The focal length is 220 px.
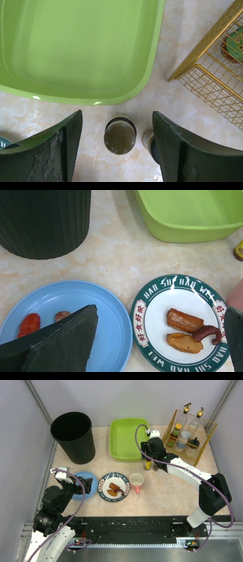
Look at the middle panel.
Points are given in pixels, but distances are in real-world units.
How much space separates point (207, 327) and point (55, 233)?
0.310m

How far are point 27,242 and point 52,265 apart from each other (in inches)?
2.57

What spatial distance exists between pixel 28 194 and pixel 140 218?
0.927ft

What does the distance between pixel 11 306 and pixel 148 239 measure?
0.301 meters

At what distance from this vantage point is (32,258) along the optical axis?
1.470 ft

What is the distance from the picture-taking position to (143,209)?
0.468 meters

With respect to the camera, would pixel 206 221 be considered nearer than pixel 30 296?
No

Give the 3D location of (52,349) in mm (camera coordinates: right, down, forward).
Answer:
(-28, 28, 95)

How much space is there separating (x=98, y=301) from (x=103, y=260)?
10.0 cm

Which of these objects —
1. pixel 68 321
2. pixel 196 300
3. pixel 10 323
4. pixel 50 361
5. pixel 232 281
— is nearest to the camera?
pixel 50 361

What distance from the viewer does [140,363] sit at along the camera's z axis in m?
0.370

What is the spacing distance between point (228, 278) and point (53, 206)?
1.251ft

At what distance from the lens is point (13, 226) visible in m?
0.366

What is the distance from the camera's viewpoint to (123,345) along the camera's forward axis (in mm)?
366

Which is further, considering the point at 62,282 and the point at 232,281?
the point at 232,281

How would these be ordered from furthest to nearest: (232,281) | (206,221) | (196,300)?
(206,221)
(232,281)
(196,300)

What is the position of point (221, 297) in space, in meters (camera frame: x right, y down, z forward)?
(0.203, 0.034, 0.418)

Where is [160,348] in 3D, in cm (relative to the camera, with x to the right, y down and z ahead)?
(6.8, 11.9, 37.8)

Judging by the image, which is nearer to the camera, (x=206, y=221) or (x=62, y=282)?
(x=62, y=282)

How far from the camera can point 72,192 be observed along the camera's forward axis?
0.344 m

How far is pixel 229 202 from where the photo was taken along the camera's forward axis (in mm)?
551

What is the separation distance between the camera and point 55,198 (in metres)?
0.331

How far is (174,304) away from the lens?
0.423m
